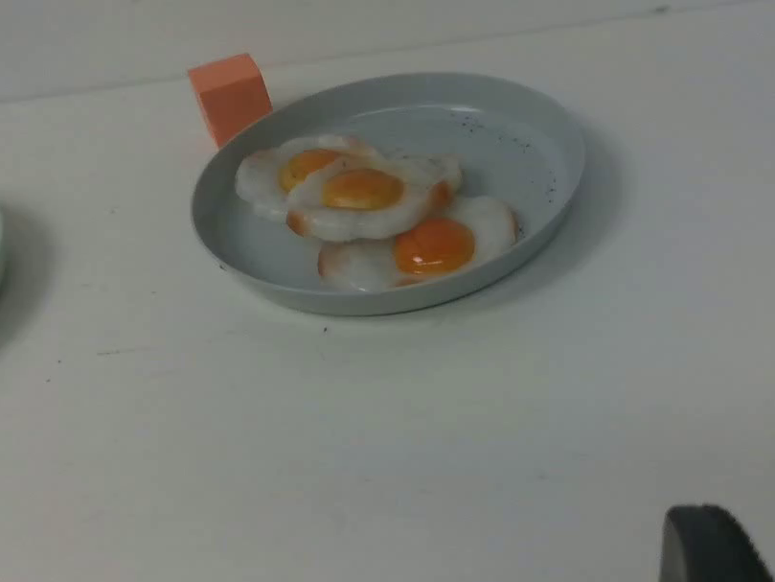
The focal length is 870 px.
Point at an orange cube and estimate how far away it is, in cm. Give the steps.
Location: (230, 91)
Endpoints: (201, 109), (265, 85)
Size in pixels = sqrt((265 - 201)**2 + (109 - 85)**2) = 68 px
Real size ~ 3.7 cm
Distance from the camera = focal length * real size / size in pixels = 870 * 3.7 / 68 = 47.3 cm
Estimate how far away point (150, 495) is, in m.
0.315
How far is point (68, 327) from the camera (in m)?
0.391
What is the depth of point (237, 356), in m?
0.363
